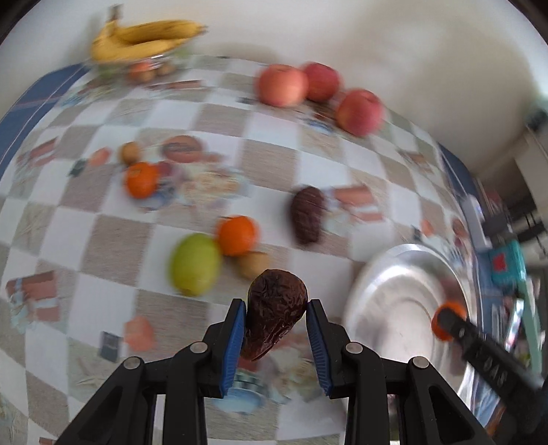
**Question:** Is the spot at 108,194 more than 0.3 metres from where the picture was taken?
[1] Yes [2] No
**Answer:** [2] No

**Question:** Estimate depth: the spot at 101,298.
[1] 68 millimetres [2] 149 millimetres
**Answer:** [2] 149 millimetres

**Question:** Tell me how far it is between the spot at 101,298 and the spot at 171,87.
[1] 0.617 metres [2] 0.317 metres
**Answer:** [2] 0.317 metres

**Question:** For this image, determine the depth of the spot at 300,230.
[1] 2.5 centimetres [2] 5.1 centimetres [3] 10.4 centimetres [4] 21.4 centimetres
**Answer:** [4] 21.4 centimetres

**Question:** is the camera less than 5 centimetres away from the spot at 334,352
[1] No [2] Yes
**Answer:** [1] No

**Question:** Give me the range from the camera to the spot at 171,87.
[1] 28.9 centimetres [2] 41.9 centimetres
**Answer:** [1] 28.9 centimetres

